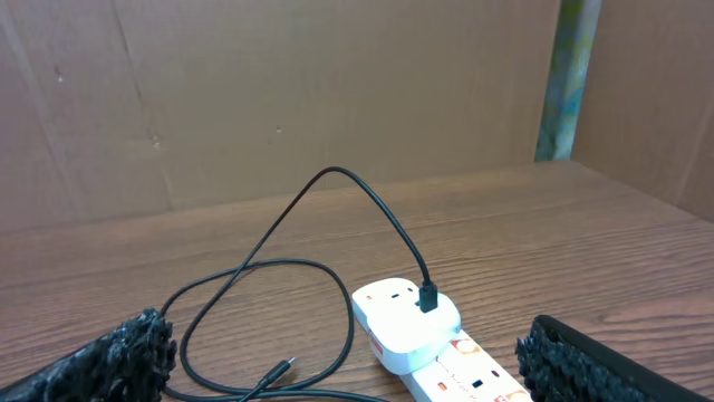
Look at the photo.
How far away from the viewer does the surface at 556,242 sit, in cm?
45.7 cm
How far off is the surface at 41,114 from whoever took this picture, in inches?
20.6 in
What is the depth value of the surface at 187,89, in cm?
54.7 cm
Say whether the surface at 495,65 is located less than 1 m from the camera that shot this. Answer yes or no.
yes
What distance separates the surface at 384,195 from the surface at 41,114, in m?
0.528 m
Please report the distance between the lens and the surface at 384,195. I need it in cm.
61.1 cm
